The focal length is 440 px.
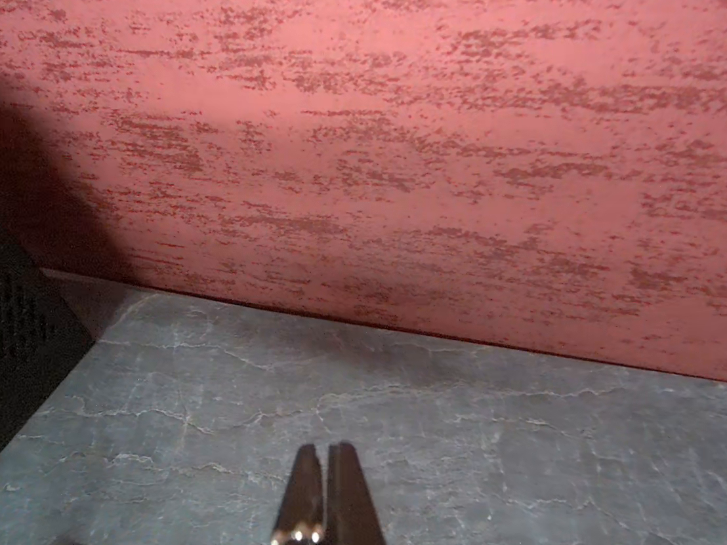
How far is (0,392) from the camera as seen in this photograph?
0.381 m

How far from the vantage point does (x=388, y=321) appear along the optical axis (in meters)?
0.483

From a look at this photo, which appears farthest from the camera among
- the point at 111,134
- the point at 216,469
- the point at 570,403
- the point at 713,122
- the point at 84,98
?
the point at 570,403

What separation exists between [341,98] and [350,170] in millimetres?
59

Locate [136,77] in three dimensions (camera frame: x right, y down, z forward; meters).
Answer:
(-0.175, -0.139, 0.311)

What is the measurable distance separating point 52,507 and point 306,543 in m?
0.423

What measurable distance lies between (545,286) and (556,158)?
127mm

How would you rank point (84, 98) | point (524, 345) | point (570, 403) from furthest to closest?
1. point (524, 345)
2. point (570, 403)
3. point (84, 98)

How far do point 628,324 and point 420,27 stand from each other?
0.304 meters

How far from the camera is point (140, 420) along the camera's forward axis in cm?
41.9

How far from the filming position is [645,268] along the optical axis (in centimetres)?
35.9

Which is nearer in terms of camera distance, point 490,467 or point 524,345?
point 490,467

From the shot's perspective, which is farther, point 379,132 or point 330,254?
point 330,254

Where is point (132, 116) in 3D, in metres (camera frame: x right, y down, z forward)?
(-0.192, -0.121, 0.340)

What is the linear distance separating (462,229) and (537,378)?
165 mm

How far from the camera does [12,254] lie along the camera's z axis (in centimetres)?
35.1

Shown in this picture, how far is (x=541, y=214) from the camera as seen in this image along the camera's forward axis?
338 millimetres

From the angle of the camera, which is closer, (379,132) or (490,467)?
(379,132)

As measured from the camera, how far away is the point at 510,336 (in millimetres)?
456

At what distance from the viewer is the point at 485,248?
0.374m

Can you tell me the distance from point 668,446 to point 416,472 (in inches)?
8.14

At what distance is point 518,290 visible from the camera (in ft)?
1.327

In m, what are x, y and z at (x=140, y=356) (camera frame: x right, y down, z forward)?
(-0.237, 0.081, 0.459)
